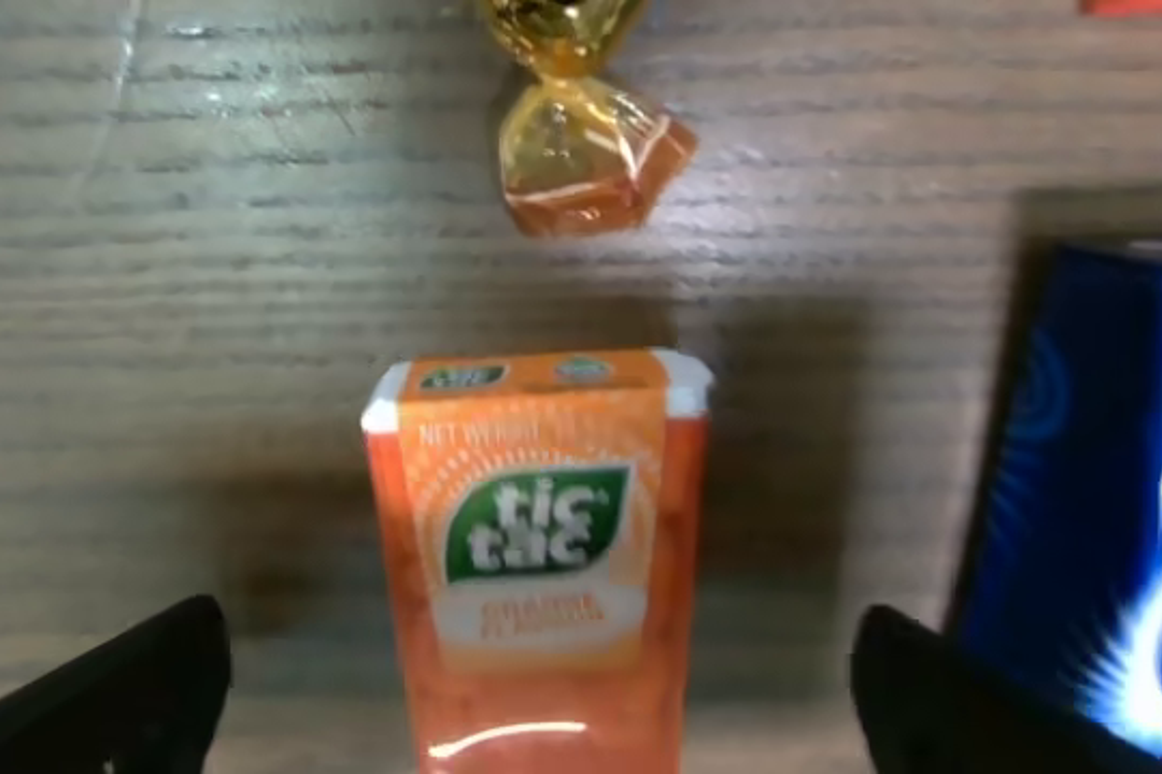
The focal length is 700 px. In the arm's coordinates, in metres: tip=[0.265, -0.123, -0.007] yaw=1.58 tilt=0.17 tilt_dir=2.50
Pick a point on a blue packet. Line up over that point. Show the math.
Blue packet: pixel (1122, 495)
Going straight down, the gripper lands at: (524, 614)
Gap right in the image ≈ 0.068 m
Gap up in the image ≈ 0.028 m
Image right, in the arm's axes = (cos(yaw), sin(yaw)) = (cos(1.58), sin(1.58)) = (-0.009, 1.000)
Image up, in the arm's axes = (-sin(yaw), cos(yaw)) = (-1.000, -0.009)
Move = gap right × image right + gap up × image up = 0.068 × (-0.009, 1.000) + 0.028 × (-1.000, -0.009) = (-0.029, 0.068) m
Goal = tip + move = (0.265, -0.123) + (-0.029, 0.068) = (0.236, -0.055) m
Length of the move = √((-0.029)² + 0.068²) = 0.074 m
Already lined up (within 0.02 m)? 0.074 ≥ 0.02, so no
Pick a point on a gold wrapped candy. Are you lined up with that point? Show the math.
Gold wrapped candy: pixel (584, 147)
Going straight down, the gripper lands at: (524, 614)
Gap right in the image ≈ 0.004 m
Gap up in the image ≈ 0.065 m
Image right, in the arm's axes = (cos(yaw), sin(yaw)) = (cos(1.58), sin(1.58)) = (-0.009, 1.000)
Image up, in the arm's axes = (-sin(yaw), cos(yaw)) = (-1.000, -0.009)
Move = gap right × image right + gap up × image up = 0.004 × (-0.009, 1.000) + 0.065 × (-1.000, -0.009) = (-0.065, 0.003) m
Goal = tip + move = (0.265, -0.123) + (-0.065, 0.003) = (0.200, -0.120) m
Length of the move = √((-0.065)² + 0.003²) = 0.065 m
Lined up (within 0.02 m)? 0.065 ≥ 0.02, so no
